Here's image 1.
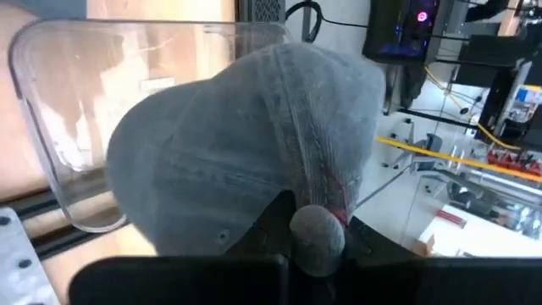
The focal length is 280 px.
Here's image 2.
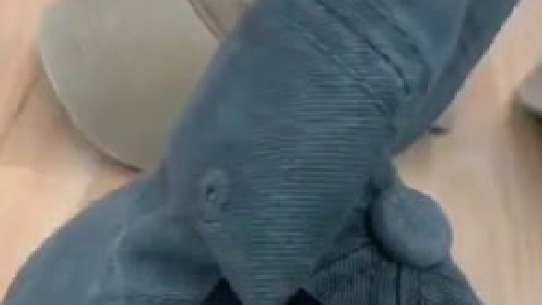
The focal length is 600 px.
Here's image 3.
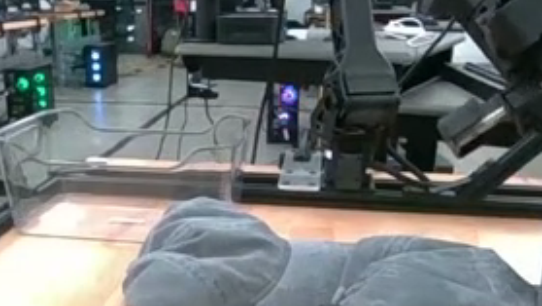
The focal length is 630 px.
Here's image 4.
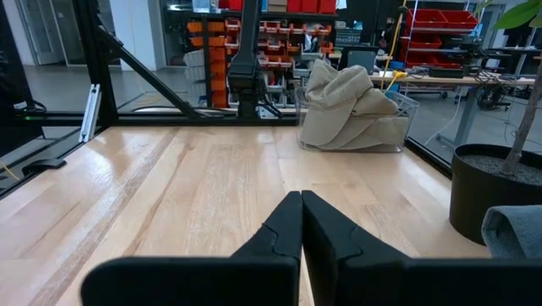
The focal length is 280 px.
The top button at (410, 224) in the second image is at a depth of 10.4 cm.
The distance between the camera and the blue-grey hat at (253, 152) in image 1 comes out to 10.6 cm.
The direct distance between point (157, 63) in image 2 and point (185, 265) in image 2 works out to 18.6 cm.
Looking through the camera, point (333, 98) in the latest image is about 55.5 cm away.
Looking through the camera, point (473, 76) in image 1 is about 266.3 cm away.
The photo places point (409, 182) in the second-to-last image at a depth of 79.8 cm.
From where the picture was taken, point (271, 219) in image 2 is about 9.1 cm away.
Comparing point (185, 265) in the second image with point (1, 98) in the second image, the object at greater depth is point (1, 98) in the second image.
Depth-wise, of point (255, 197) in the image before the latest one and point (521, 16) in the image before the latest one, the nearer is point (521, 16) in the image before the latest one.
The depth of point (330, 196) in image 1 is 8.9 cm.
